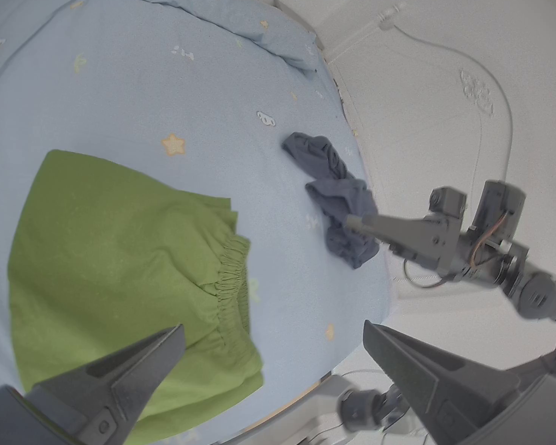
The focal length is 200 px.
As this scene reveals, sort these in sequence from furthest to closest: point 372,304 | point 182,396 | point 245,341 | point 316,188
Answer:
point 372,304 > point 316,188 > point 245,341 > point 182,396

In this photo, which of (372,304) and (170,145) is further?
(372,304)

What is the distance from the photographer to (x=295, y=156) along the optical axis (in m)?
0.432

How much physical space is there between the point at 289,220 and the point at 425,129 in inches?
27.58

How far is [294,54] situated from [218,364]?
2.782 feet

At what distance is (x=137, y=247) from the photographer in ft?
0.563

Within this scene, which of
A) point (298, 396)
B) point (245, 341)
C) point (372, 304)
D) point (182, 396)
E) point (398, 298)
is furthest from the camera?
point (398, 298)

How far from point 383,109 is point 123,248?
39.55 inches

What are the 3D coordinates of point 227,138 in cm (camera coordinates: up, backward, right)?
(14.9, -32.4, -8.9)

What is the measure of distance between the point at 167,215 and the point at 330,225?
366 millimetres

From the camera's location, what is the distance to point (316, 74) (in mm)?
745

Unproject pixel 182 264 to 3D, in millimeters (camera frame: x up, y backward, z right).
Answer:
(-46, -198, -104)

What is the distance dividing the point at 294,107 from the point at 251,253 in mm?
447

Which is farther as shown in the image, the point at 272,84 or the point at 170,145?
the point at 272,84

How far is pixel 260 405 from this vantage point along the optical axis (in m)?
0.229

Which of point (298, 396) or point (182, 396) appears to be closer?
point (182, 396)

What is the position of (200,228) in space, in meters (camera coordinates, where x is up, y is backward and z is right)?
(-0.006, -0.213, -0.088)

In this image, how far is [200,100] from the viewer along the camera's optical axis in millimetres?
303

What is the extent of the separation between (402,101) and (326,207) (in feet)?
2.272

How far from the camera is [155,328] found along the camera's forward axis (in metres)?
0.164

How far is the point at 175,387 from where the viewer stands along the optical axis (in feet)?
0.431

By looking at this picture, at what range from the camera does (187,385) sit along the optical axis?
13.8 cm

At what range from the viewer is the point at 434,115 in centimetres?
58.1
